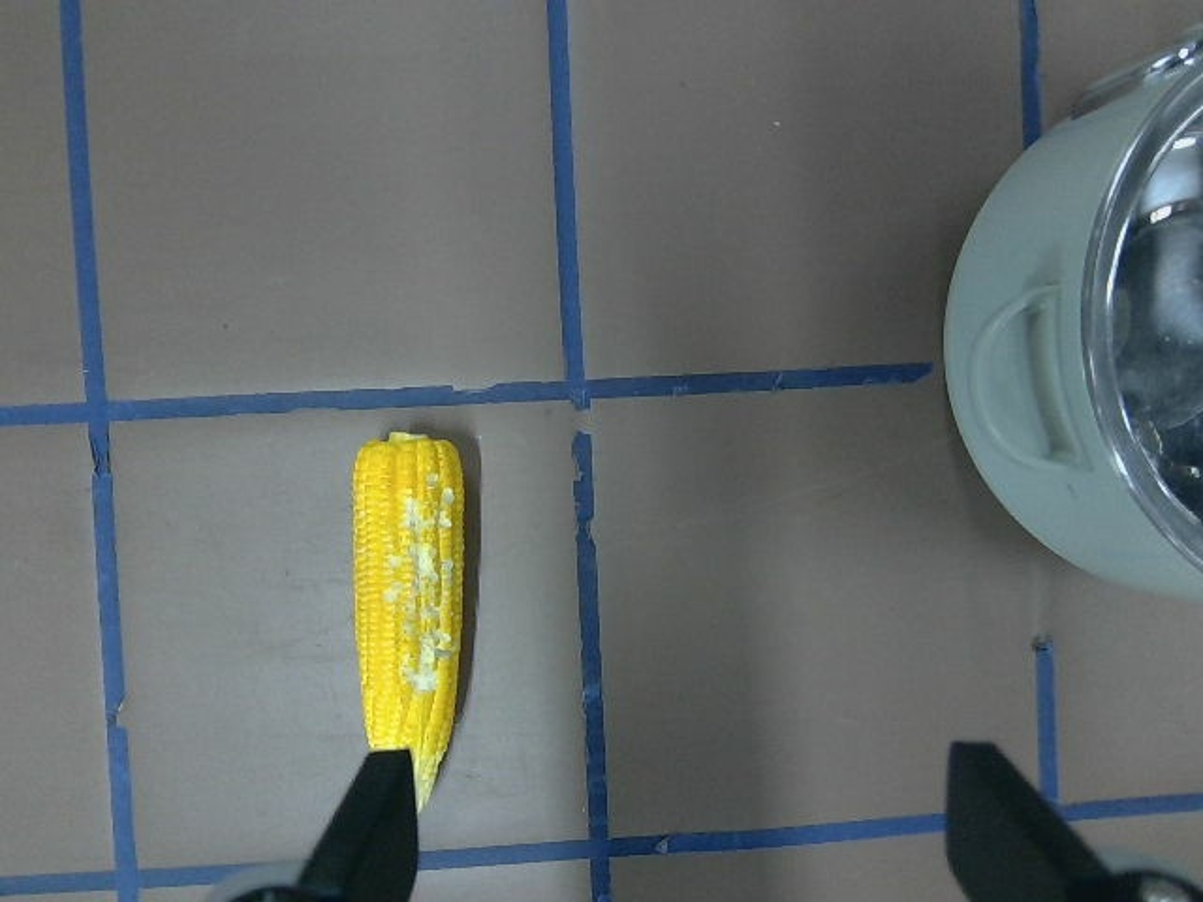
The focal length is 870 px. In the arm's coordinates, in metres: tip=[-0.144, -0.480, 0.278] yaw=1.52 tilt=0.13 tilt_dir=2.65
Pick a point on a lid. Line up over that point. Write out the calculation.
Lid: at (1141, 292)
Where the gripper would land: (605, 570)
Offset right in the image ~ 0.248 m
Offset up in the image ~ 0.129 m
Image right, in the arm's axes = (cos(yaw), sin(yaw)) = (cos(1.52), sin(1.52)) = (0.051, 0.999)
Image up, in the arm's axes = (-sin(yaw), cos(yaw)) = (-0.999, 0.051)
Move = offset right * image right + offset up * image up = 0.248 * (0.051, 0.999) + 0.129 * (-0.999, 0.051) = (-0.116, 0.254) m
New position = tip + move = (-0.144, -0.480) + (-0.116, 0.254) = (-0.260, -0.226) m
Distance to move = sqrt((-0.116)**2 + 0.254**2) = 0.279 m
Already lined up (within 0.02 m)? 0.279 >= 0.02, so no
